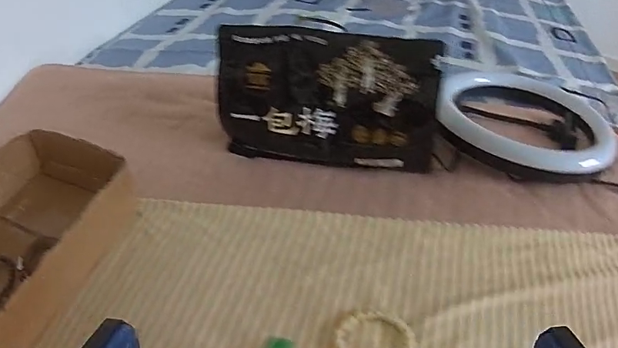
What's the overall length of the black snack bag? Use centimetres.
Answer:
23.0 cm.
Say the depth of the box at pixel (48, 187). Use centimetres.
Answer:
46.2 cm.
